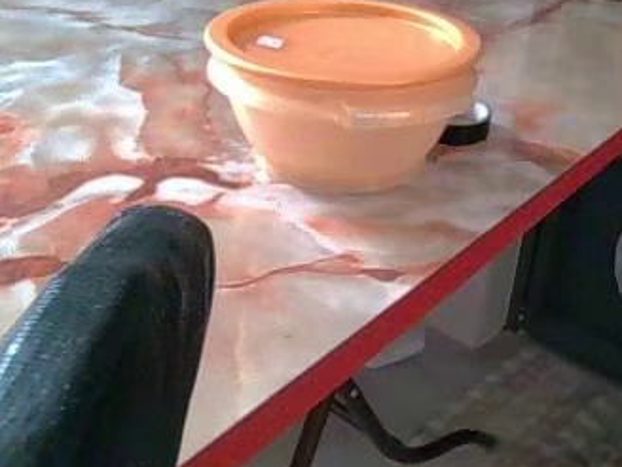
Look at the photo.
The bowl located at x=340, y=90 is how far from point x=264, y=412?
A: 9 inches B: 5 inches C: 17 inches
B
Point x=311, y=270 is how far from point x=607, y=437?
A: 37 inches B: 24 inches
A
Point x=334, y=198 is how far from point x=173, y=186?
A: 5 inches B: 3 inches
B
Point x=107, y=243 is how far from point x=156, y=185?
A: 64 inches B: 19 inches C: 10 inches D: 35 inches
C
How far is the bowl located at x=340, y=90 from me, looking through this camera?
A: 18 inches B: 12 inches
B
